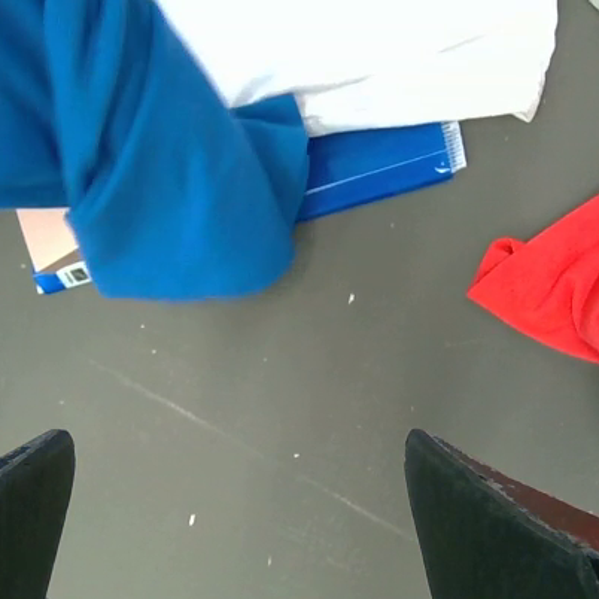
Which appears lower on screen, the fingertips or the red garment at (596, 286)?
the fingertips
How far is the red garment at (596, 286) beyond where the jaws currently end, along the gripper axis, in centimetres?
14.2 cm
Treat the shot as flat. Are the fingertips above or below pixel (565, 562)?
above
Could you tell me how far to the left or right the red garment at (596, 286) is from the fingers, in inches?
right 7.2 in
